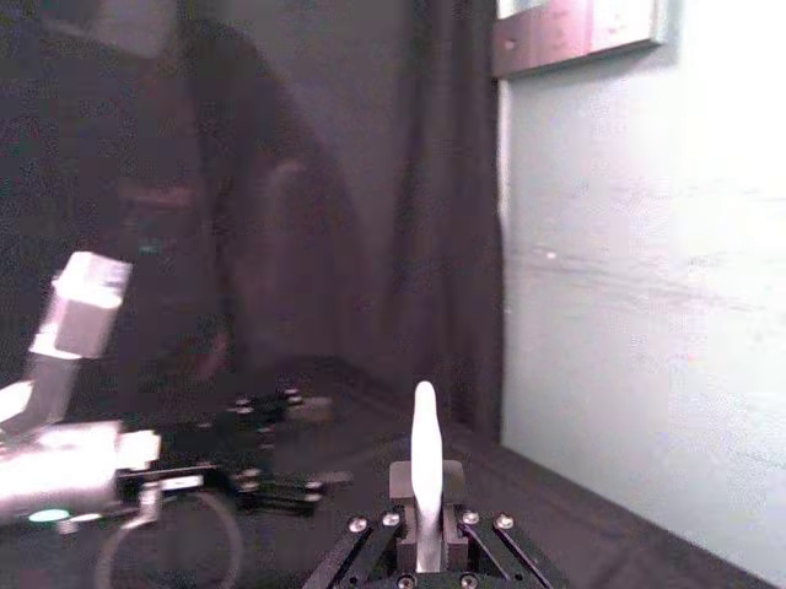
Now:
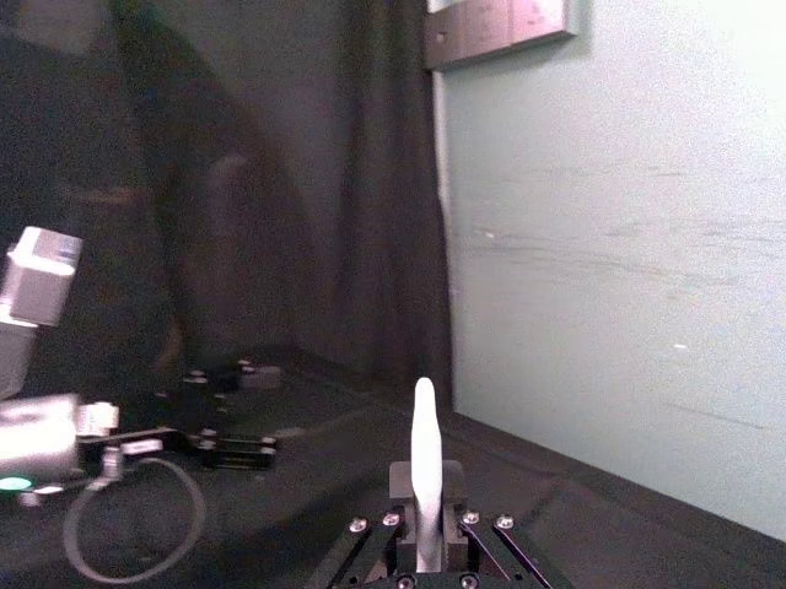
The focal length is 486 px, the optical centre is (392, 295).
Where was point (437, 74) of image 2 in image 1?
[504, 82]
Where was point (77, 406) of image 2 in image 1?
[118, 435]
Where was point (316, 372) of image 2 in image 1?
[361, 389]
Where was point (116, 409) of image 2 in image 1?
[157, 438]
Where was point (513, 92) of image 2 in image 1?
[588, 104]
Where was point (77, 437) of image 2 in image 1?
[117, 470]
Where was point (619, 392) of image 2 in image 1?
[689, 435]
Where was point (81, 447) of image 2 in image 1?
[120, 481]
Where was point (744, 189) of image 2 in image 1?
out of view
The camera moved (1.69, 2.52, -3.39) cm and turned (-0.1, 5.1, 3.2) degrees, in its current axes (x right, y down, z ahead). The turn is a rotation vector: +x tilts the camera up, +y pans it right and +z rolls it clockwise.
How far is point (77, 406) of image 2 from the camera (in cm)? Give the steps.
Match in image 1: (118, 435)
Lens distortion: small
Corrected for the turn = (118, 435) rotated by (0.1, -5.1, -3.2) degrees = (67, 459)
Parallax in y = 459 - 406 = 53 px
Pixels from centre = 459 - 295 = 164 px
Depth = (focal length * move down - pixels from centre * move ahead) / parallax = (486 * 2.52 - 164 * (-3.39)) / 53 = (1224.72 - (-555.96)) / 53 = 1780.68 / 53 = 33.6 cm
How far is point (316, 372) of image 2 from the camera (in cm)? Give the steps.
Match in image 1: (361, 389)
Lens distortion: small
Corrected for the turn = (361, 389) rotated by (0.1, -5.1, -3.2) degrees = (323, 392)
Parallax in y = 392 - 372 = 20 px
Pixels from centre = 392 - 295 = 97 px
Depth = (focal length * move down - pixels from centre * move ahead) / parallax = (486 * 2.52 - 97 * (-3.39)) / 20 = (1224.72 - (-328.83)) / 20 = 1553.55 / 20 = 77.7 cm
